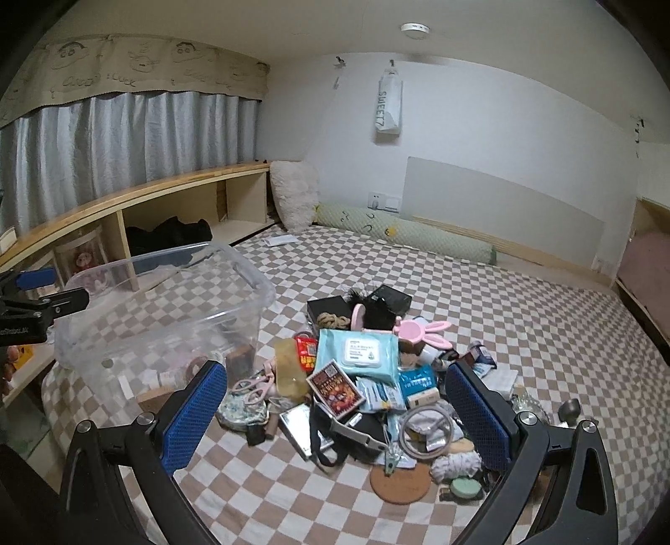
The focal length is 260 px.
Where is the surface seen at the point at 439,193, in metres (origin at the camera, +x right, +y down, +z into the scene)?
(0.477, -0.438, 1.069)

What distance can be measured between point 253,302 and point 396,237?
87.3 centimetres

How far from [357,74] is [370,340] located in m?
1.21

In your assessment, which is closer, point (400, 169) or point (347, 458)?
point (347, 458)

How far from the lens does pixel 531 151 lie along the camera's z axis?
79.3 cm

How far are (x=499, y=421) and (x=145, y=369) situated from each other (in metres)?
0.41

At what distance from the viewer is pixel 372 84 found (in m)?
0.93

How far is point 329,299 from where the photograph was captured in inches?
25.64

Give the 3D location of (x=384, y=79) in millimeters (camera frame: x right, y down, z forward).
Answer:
(217, -927, 861)

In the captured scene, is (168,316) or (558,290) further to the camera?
(558,290)

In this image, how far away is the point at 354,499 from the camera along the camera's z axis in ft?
0.88

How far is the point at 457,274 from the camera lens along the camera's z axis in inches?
35.83

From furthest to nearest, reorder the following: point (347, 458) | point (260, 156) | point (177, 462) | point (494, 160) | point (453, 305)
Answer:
point (260, 156) > point (494, 160) > point (453, 305) > point (347, 458) > point (177, 462)

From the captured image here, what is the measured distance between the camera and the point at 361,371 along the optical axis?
0.41m

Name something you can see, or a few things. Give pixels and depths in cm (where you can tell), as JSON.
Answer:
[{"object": "green bolster", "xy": [401, 234], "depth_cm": 109.9}, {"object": "light-blue wipes pack", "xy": [356, 348], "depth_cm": 43.7}, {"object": "white pillow", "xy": [292, 196], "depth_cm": 104.6}, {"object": "pink bunny mirror", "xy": [423, 329]}, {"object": "red card", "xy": [335, 387], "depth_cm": 37.9}]

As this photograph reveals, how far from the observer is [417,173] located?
1.06 meters

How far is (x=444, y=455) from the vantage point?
30.8cm

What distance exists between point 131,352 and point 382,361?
1.283 ft
